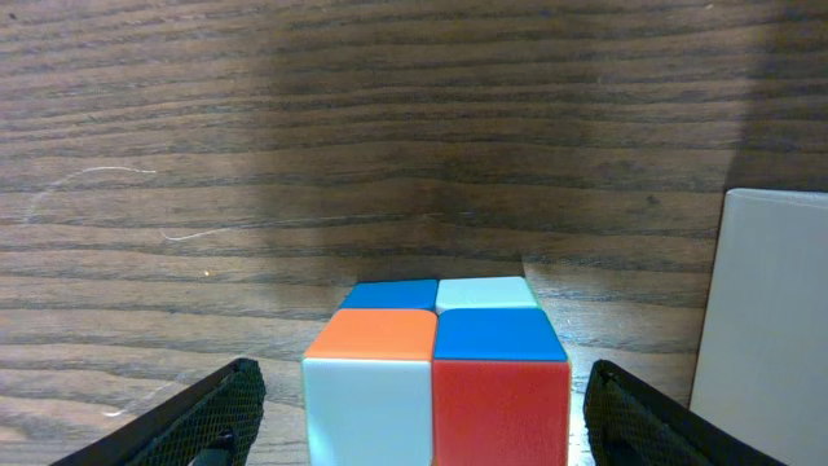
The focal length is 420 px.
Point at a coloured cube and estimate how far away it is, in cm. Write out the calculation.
Pixel: (366, 363)
Opposite edges: (304, 387), (430, 387)
Span in pixels = 430 - 304 = 126 px
Actual span ~ 2.3 cm
Distance from the camera = focal length * actual span / span in pixels = 420 * 2.3 / 126 = 7.7 cm
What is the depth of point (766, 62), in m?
0.10
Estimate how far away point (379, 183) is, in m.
0.12
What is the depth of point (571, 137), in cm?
11.3
